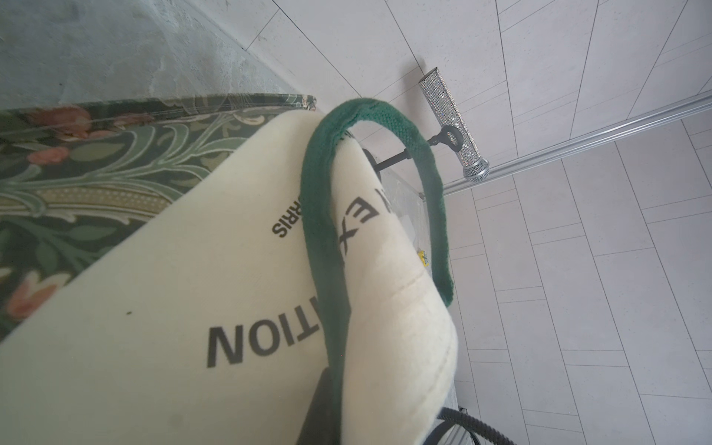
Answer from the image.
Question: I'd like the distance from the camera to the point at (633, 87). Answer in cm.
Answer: 55 cm

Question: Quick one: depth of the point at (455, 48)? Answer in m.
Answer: 0.43 m

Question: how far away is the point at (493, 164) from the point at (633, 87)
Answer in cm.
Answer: 32 cm

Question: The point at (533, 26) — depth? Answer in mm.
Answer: 410 mm

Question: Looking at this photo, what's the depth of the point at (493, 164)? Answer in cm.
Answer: 82 cm

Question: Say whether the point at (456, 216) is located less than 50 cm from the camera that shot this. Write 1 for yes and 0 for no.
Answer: 0

